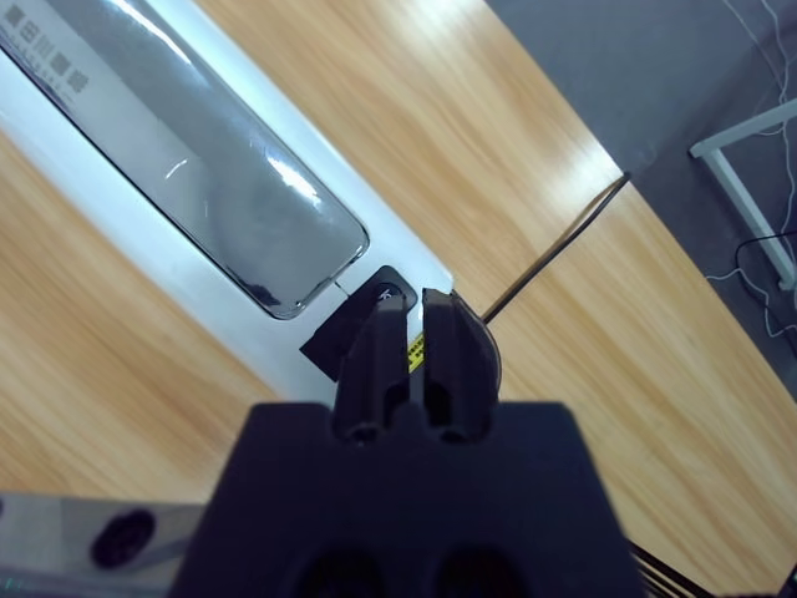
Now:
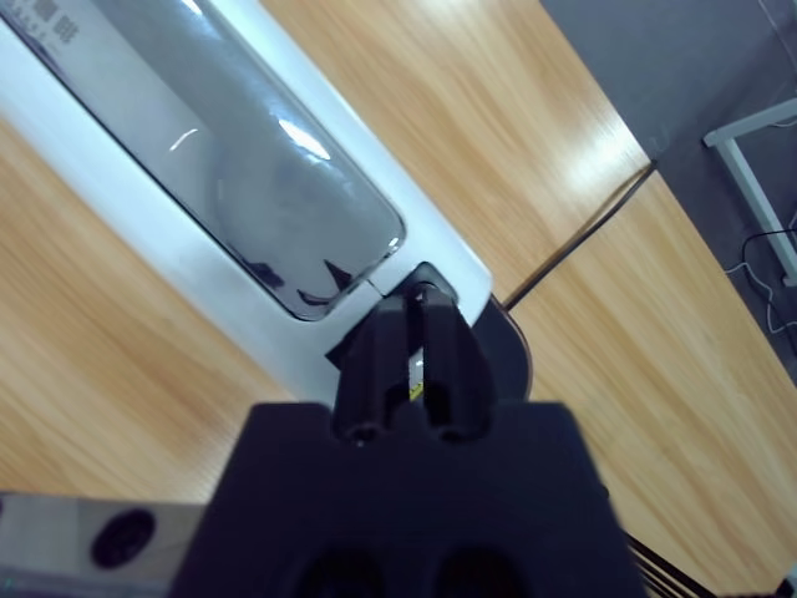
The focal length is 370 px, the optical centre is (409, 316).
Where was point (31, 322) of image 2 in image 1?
[41, 340]
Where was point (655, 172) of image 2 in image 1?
[628, 183]
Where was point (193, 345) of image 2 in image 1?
[193, 359]
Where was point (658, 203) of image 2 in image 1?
[632, 212]
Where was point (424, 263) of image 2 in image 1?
[385, 266]
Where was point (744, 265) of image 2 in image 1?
[738, 271]
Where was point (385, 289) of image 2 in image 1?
[350, 290]
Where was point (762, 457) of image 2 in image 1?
[754, 457]
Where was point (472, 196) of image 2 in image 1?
[454, 212]
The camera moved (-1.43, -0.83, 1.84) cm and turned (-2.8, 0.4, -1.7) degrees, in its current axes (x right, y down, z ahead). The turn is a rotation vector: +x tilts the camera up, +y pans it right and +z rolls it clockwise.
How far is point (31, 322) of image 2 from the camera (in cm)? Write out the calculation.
Match in image 1: (41, 340)
Lens distortion: too large to triangulate
Depth ≈ 27.9 cm
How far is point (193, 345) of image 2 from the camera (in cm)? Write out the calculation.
Match in image 1: (193, 359)
Lens distortion: small
With the camera's turn undone = (193, 359) rotated by (2.8, -0.4, 1.7) degrees = (189, 334)
Shift in y = 334 - 345 = -11 px
Pixels from centre = 334 - 316 = 18 px
Depth = (focal length · move down - pixels from centre · move ahead) / shift = (370 · (-0.83) - 18 · 1.84) / (-11) = (-307.1 - 33.12) / (-11) = -340.22 / (-11) = 30.9 cm
